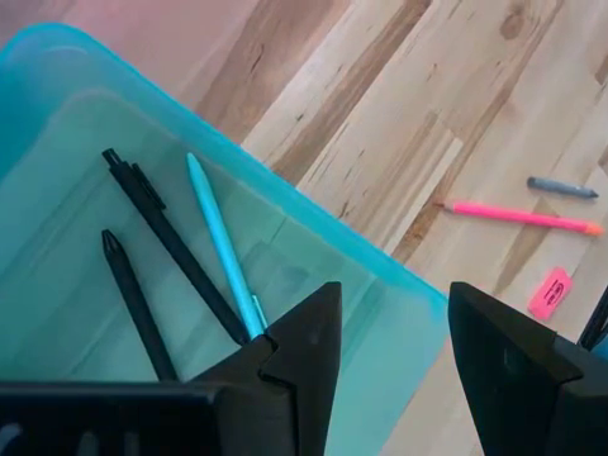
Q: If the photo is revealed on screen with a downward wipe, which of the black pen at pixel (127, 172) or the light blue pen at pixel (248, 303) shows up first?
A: The black pen.
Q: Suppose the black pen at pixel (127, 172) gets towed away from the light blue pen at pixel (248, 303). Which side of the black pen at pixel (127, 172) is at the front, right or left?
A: Left.
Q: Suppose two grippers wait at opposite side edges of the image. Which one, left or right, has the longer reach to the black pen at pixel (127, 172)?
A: Right.
